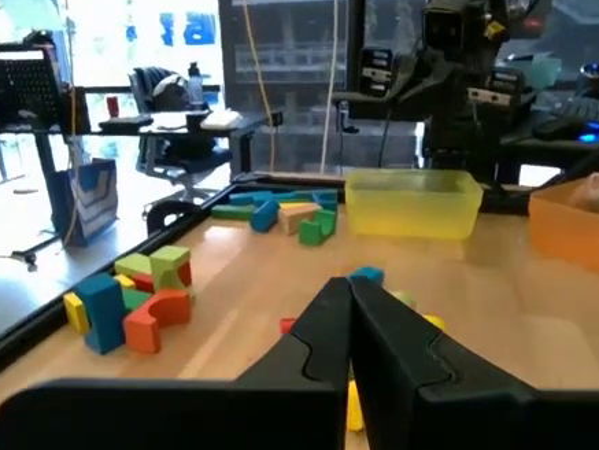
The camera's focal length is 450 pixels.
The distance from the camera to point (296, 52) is 332.6 cm.
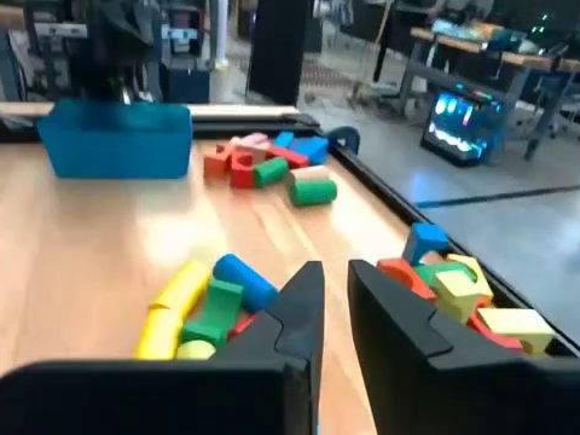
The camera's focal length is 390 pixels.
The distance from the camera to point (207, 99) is 231.6 cm.
